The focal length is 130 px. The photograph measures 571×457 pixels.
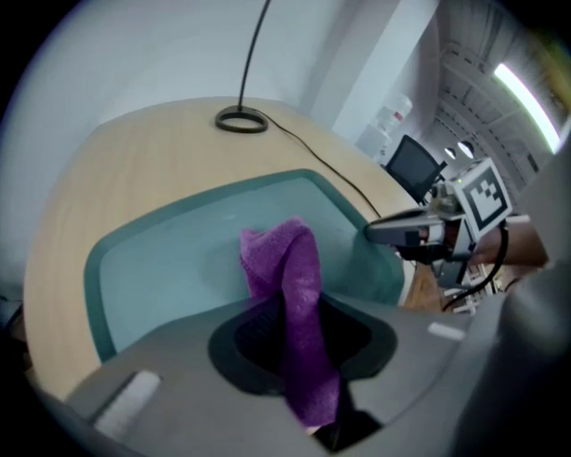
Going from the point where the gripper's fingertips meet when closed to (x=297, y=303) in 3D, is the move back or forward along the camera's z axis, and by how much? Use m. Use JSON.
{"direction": "back", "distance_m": 0.020}

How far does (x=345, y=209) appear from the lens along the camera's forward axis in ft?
0.680

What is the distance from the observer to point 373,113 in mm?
894

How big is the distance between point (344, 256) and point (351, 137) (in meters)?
1.328

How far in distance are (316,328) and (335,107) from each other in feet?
3.567

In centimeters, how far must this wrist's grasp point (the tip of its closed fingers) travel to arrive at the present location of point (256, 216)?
9.4

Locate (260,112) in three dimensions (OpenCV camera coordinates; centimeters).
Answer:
(-9.5, -39.0, 37.3)

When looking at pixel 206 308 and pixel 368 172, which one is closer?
pixel 206 308

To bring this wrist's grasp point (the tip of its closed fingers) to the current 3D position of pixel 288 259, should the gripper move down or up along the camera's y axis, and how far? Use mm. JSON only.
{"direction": "up", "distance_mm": 27}

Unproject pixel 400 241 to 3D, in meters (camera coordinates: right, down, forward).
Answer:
(0.143, 0.019, 0.143)

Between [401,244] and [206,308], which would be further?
[401,244]

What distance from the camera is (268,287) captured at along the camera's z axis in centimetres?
10.6

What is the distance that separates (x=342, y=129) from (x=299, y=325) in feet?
3.904

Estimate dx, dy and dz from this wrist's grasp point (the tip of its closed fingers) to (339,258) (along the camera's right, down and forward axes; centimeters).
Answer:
(5.5, -1.3, 5.0)

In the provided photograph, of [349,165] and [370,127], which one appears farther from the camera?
[370,127]

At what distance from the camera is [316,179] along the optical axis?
0.226m

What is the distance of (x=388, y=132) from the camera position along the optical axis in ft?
3.329

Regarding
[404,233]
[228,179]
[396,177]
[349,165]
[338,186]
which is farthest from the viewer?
[396,177]

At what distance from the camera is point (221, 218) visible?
14.1 centimetres

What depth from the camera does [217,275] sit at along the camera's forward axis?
0.110 m

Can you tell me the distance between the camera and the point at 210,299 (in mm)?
98

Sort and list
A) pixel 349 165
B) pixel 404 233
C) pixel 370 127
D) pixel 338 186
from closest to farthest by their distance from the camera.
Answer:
pixel 404 233, pixel 338 186, pixel 349 165, pixel 370 127

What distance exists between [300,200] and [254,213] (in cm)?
7.2

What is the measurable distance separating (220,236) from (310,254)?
9.2cm

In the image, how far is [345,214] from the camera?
0.206 metres

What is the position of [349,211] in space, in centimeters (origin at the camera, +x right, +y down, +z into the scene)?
(9.7, -2.5, 20.5)

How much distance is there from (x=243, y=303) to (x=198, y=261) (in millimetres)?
69
